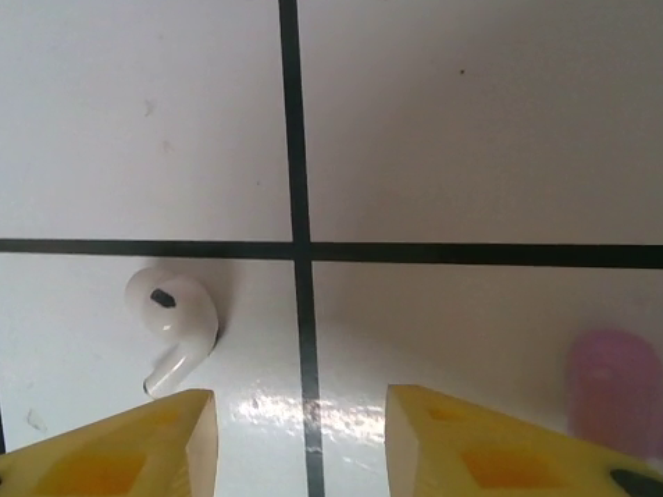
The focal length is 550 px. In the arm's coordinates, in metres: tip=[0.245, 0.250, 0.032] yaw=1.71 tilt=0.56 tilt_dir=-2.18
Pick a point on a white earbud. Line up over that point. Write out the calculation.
White earbud: at (173, 304)
Spot straight below the gripper: (344, 370)
Offset right in the image: about -0.039 m
Offset up in the image: about 0.011 m
Image right, in the arm's axes = (cos(yaw), sin(yaw)) = (cos(1.71), sin(1.71)) = (-0.139, 0.990)
Image up, in the arm's axes = (-sin(yaw), cos(yaw)) = (-0.990, -0.139)
Move = offset right * image right + offset up * image up = -0.039 * (-0.139, 0.990) + 0.011 * (-0.990, -0.139) = (-0.005, -0.040) m
Goal = tip + move = (0.245, 0.250) + (-0.005, -0.040) = (0.240, 0.210) m
Distance to move = sqrt((-0.005)^2 + (-0.040)^2) = 0.040 m
Lined up before the move (within 0.02 m)? 0.040 >= 0.02, so no
